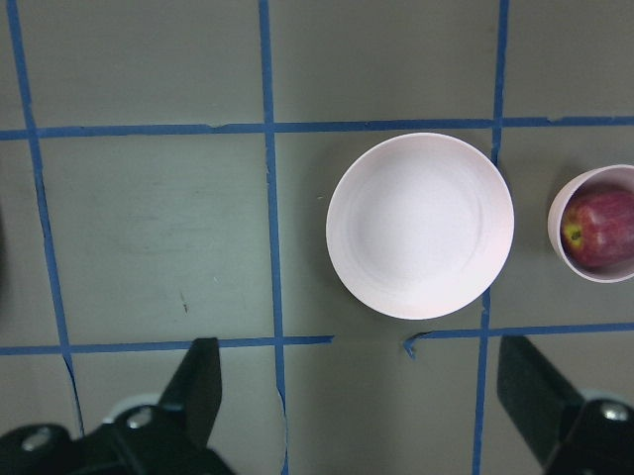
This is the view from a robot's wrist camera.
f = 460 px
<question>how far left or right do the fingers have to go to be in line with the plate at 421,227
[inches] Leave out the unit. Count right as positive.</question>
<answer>+3.3</answer>
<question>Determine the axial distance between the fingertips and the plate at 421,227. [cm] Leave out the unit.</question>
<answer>34.2</answer>
